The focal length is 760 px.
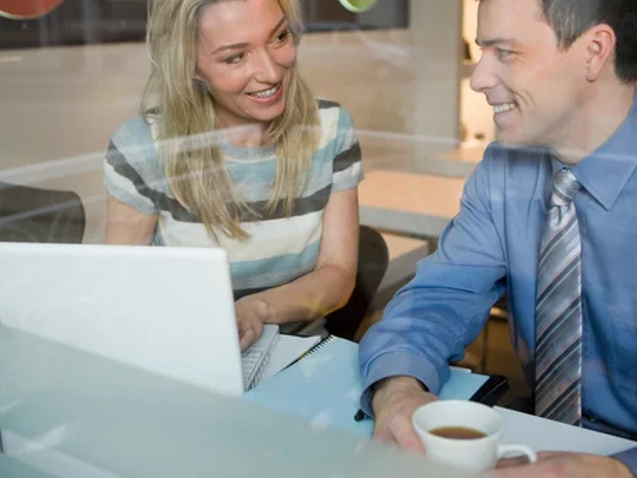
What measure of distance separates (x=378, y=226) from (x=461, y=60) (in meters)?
0.67

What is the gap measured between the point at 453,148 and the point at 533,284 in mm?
1492

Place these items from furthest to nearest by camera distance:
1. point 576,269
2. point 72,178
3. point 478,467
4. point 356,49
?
point 356,49 > point 72,178 > point 576,269 > point 478,467

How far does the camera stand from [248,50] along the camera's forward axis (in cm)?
136

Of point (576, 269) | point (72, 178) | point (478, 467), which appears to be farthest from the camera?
point (72, 178)

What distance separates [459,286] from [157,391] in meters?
0.48

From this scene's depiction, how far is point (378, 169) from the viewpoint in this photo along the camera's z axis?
2474 mm

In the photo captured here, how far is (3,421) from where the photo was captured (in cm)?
89

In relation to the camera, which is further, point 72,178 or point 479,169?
point 72,178

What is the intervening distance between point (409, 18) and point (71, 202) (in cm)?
186

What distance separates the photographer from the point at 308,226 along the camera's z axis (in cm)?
151

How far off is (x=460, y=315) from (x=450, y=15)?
2205mm

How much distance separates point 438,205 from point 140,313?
1456mm

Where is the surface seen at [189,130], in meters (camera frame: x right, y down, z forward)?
(-0.24, -0.20, 1.40)

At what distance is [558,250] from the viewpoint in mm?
1028

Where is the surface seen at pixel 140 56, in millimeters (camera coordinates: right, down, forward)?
(-450, -463, 1934)

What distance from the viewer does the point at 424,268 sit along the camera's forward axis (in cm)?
110

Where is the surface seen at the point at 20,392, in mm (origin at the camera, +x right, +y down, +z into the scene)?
(-354, 182, 917)

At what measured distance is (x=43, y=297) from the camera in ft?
2.84

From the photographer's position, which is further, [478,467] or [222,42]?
[222,42]

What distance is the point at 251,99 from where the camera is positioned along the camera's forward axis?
1.40 m

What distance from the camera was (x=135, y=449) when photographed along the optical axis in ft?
2.52
